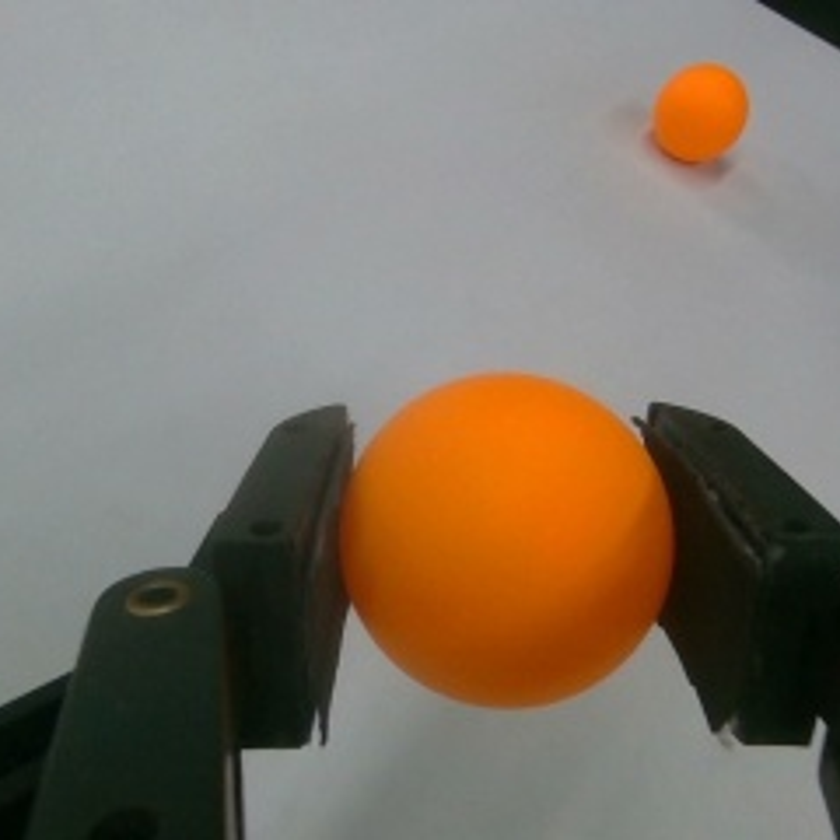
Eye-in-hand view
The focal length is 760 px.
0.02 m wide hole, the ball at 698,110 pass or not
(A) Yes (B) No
B
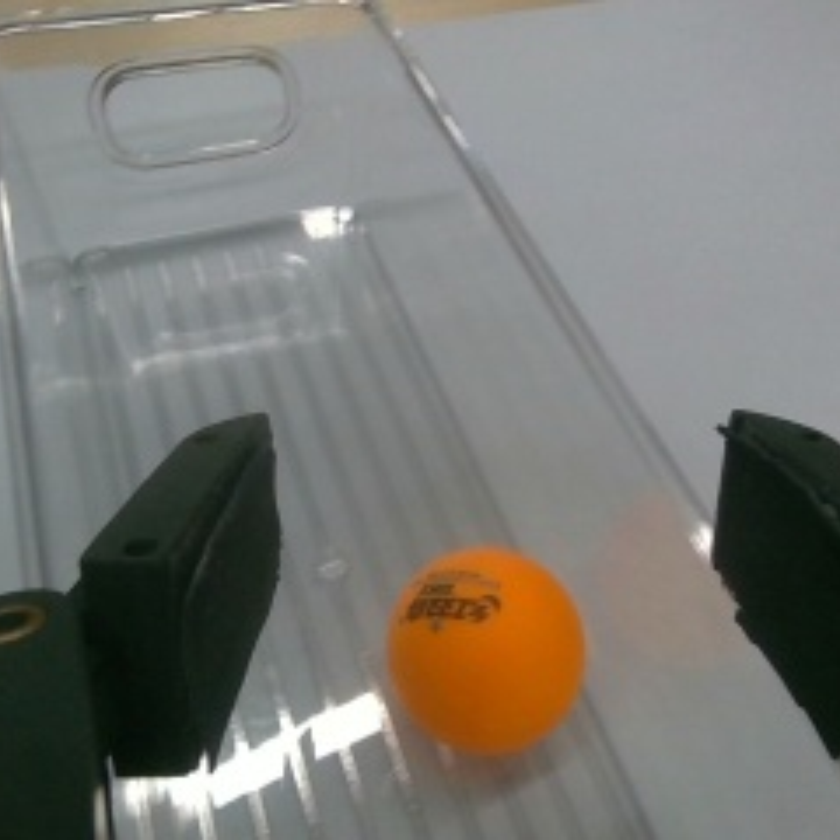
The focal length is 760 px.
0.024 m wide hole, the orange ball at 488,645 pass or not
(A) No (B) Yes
A
